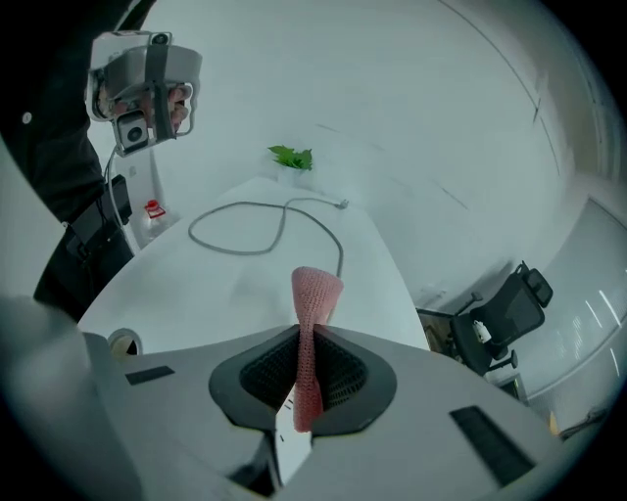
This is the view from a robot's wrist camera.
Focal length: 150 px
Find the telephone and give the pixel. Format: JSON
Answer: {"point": null}
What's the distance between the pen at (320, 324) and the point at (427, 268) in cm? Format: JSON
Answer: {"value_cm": null}
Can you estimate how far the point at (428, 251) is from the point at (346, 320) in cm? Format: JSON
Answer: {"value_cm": 99.1}
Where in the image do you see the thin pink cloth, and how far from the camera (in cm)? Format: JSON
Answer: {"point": [313, 295], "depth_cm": 11.0}
